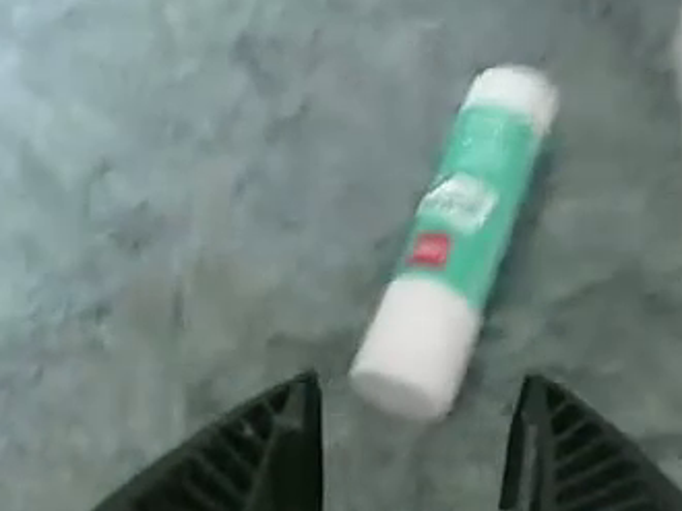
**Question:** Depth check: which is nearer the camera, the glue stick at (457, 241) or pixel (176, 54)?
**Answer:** Between the glue stick at (457, 241) and pixel (176, 54), the one that comes first in depth is the glue stick at (457, 241).

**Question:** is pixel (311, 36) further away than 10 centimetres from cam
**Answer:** Yes

